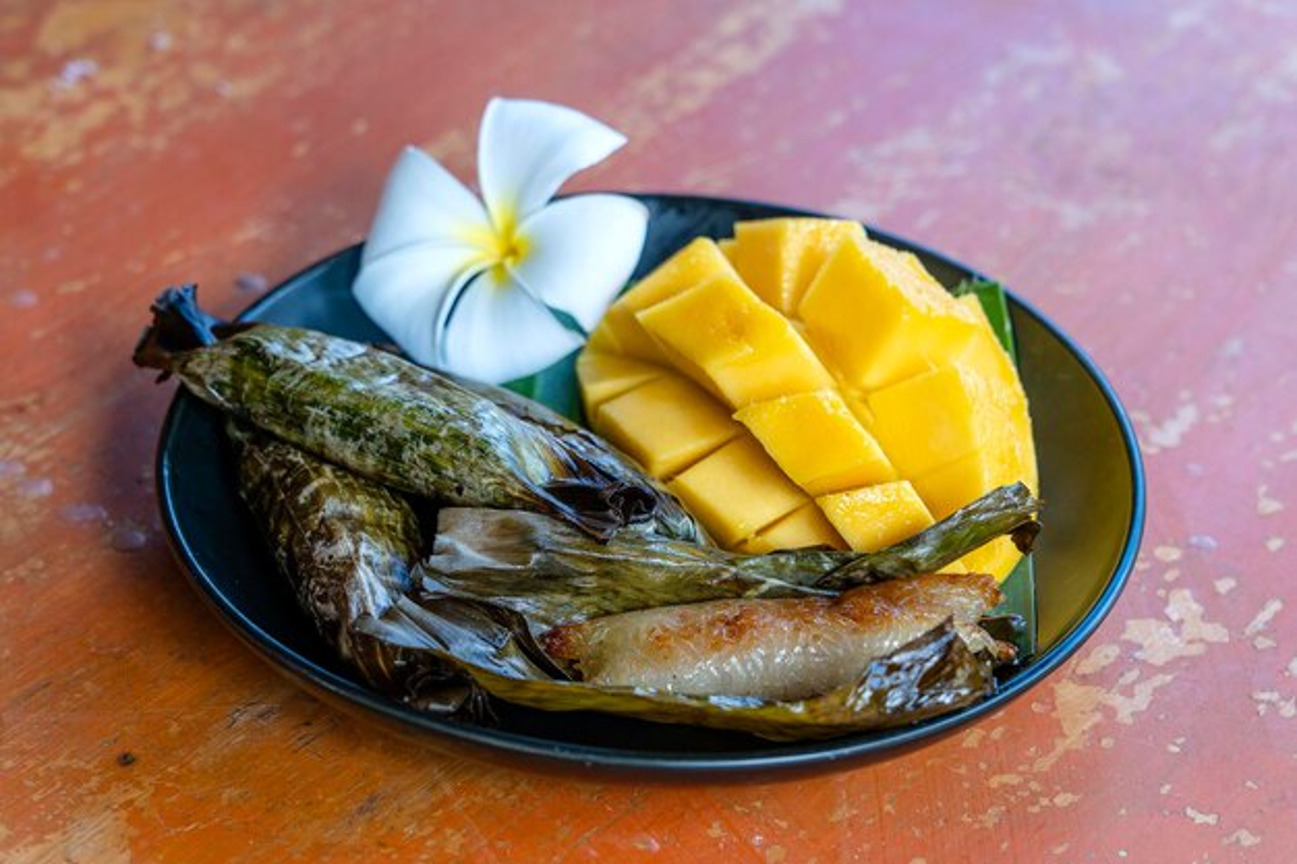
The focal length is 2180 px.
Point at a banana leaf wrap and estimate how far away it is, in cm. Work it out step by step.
Pixel: (784, 722)
Edges: (361, 622), (983, 697)
Apparent span = √((983 − 361)² + (697 − 622)²) = 627 px
True span ≈ 12.6 cm
Depth = focal length × true span / apparent span = 2180 × 12.6 / 627 = 43.8 cm
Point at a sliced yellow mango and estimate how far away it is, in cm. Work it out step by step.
Pixel: (811, 392)
Edges: (595, 334), (1034, 454)
Apparent span = √((1034 − 595)² + (454 − 334)²) = 455 px
True span ≈ 10.8 cm
Depth = focal length × true span / apparent span = 2180 × 10.8 / 455 = 51.7 cm
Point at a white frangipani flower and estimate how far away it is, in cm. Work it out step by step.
Pixel: (500, 247)
Edges: (394, 340), (624, 137)
Apparent span = √((624 − 394)² + (340 − 137)²) = 307 px
True span ≈ 7.9 cm
Depth = focal length × true span / apparent span = 2180 × 7.9 / 307 = 56.1 cm
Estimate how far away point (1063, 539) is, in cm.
50.6
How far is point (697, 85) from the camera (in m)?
0.717
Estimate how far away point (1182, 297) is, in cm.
63.0
